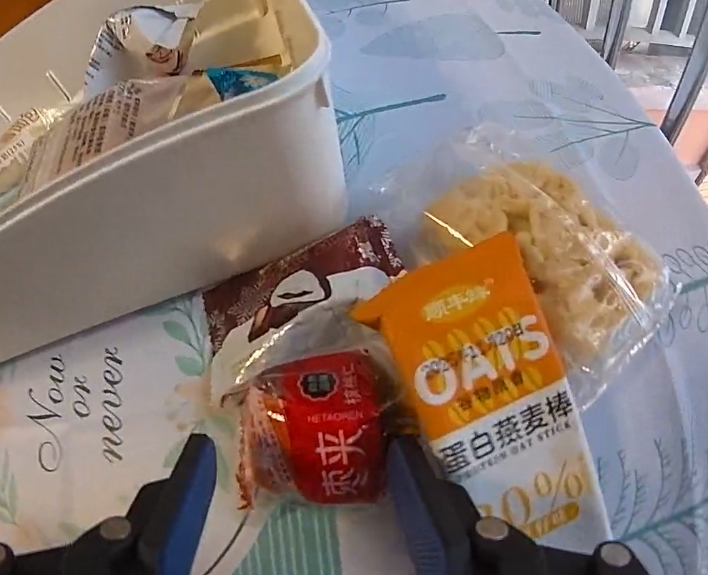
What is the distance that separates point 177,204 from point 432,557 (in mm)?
116

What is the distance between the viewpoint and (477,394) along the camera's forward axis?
0.355 ft

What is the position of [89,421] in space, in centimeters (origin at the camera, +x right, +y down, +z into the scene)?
(-11.7, 5.8, 16.2)

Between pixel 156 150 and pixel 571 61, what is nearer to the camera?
pixel 156 150

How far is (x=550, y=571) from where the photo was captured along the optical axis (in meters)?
0.067

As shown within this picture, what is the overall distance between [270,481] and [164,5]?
0.319 metres

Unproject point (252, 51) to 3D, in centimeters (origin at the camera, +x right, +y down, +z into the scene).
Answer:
(-6.3, -16.1, 25.8)

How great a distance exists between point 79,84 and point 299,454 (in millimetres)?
339

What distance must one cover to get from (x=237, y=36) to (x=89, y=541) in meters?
0.315

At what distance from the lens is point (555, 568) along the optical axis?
0.068 meters

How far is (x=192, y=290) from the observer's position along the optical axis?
0.175 m

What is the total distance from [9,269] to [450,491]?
15.4 centimetres

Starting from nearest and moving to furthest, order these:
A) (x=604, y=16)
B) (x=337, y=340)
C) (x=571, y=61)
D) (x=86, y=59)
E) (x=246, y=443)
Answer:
(x=246, y=443), (x=337, y=340), (x=571, y=61), (x=86, y=59), (x=604, y=16)

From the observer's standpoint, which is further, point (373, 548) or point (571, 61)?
point (571, 61)

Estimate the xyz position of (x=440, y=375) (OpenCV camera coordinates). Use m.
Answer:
(0.023, 0.022, 0.110)

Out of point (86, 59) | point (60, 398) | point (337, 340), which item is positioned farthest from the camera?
point (86, 59)

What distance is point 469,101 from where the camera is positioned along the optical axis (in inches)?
8.25

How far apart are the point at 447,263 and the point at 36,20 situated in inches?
13.19

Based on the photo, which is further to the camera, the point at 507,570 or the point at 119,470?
the point at 119,470

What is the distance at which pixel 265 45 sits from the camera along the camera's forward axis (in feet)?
0.846

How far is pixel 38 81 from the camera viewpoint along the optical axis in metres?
0.258

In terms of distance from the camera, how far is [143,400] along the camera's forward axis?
0.163 m

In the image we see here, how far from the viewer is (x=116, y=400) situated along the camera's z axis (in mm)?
164
